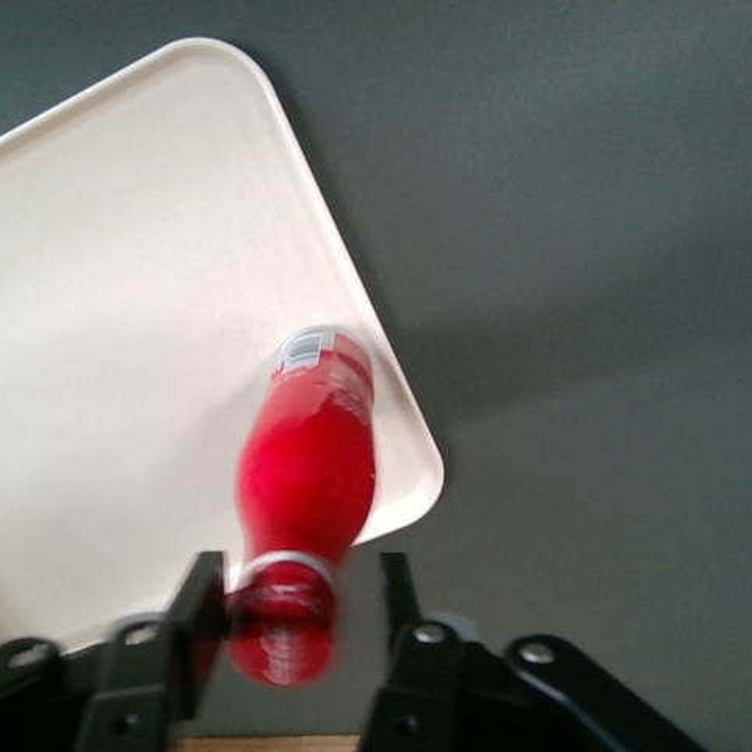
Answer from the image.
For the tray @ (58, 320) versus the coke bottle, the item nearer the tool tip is the coke bottle.
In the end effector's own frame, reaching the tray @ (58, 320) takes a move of 5.2 in left, 2.4 in up and 6.4 in forward.
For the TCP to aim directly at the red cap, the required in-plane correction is 0.1 in left and 0.3 in down.
